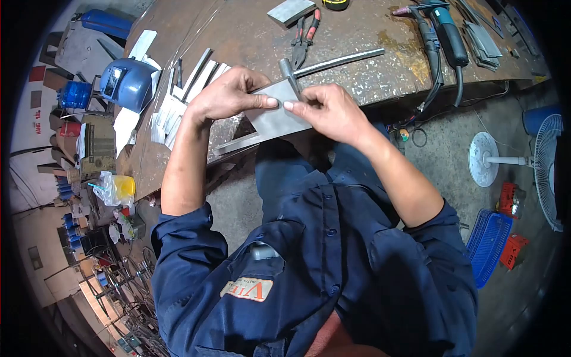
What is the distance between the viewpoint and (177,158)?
0.255 m

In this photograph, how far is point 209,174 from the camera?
118.5cm

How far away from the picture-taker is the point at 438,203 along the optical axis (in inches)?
9.43

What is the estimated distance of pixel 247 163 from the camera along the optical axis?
1.145 meters

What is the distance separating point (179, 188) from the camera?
0.876 ft

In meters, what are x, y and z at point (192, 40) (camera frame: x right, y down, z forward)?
(-0.327, -0.461, 0.418)

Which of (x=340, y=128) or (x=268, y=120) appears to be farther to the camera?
(x=268, y=120)

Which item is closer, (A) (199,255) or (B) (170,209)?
(A) (199,255)

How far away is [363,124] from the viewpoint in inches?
9.29

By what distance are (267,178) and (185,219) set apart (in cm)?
36.5

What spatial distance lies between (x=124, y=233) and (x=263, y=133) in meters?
2.283

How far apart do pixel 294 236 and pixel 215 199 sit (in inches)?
42.42

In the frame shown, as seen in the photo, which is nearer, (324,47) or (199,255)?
(199,255)

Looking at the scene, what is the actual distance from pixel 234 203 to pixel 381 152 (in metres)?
1.107

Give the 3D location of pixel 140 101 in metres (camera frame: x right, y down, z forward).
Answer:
(-0.537, -0.275, 0.450)

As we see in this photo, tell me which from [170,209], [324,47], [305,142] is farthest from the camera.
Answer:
[305,142]

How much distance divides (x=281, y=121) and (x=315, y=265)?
23.3 cm

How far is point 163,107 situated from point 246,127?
0.944 ft

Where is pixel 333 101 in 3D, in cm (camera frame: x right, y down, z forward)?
(6.0, -10.5, 23.2)

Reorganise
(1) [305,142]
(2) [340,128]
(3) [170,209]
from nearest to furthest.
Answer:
(2) [340,128] → (3) [170,209] → (1) [305,142]

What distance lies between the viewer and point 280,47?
0.348 meters

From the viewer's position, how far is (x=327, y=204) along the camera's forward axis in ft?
1.147

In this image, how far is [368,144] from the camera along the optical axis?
241mm
